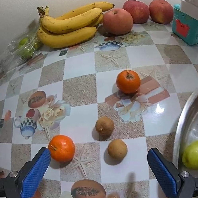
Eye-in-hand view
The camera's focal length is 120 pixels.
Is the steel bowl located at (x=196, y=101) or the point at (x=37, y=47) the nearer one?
the steel bowl located at (x=196, y=101)
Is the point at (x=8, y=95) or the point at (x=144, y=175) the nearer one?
the point at (x=144, y=175)
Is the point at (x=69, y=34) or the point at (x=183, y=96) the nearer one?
the point at (x=183, y=96)
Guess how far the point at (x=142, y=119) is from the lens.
around 16.5 cm
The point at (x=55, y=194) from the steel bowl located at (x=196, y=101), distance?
around 25.4 cm
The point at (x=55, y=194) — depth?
around 13.8 cm
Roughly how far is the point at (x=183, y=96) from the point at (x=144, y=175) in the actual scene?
around 13.4 cm
